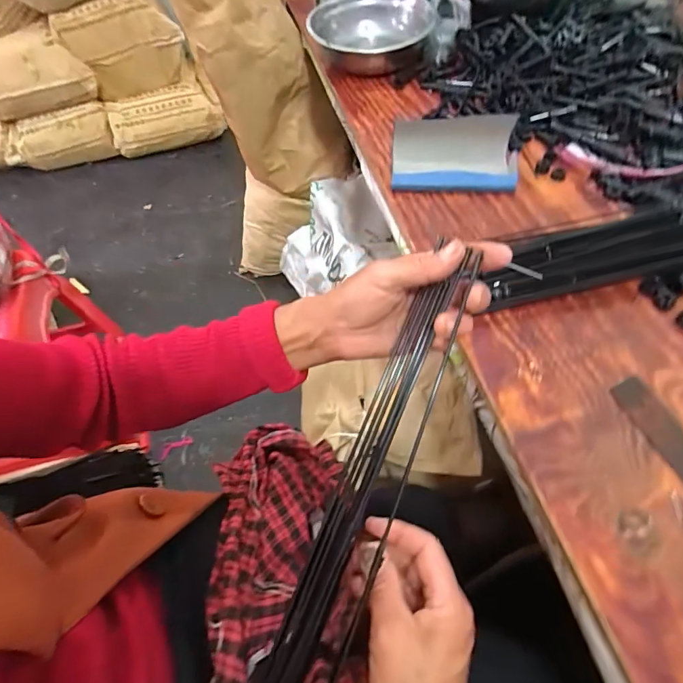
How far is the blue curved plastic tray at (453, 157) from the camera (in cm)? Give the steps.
Edges: (391, 157), (516, 158)
Actual span ≈ 16.5 cm
Span in the image = √((516 − 391)² + (158 − 157)²) = 125 px
Focal length ≈ 420 px
Distance = focal length × actual span ÷ span in the image = 420 × 16.5 ÷ 125 = 55.4 cm
